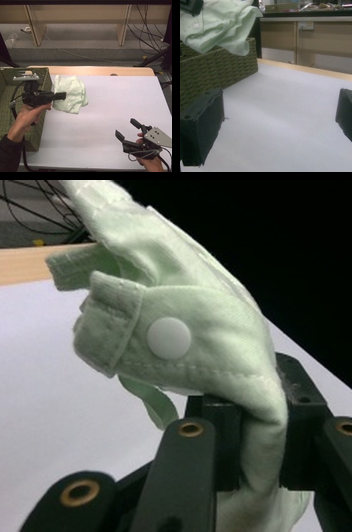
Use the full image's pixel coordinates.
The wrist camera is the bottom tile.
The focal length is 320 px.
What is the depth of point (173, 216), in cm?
131.4
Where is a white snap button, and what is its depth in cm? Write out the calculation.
Location: (167, 337)
Edge pixels: (147, 338), (191, 338)
Apparent size = 191 - 147 = 44 px
Real size ≈ 1.1 cm
Distance from the camera = focal length · real size / apparent size = 320 · 1.1 / 44 = 8.0 cm
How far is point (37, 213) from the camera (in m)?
1.715
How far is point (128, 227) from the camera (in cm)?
8.1
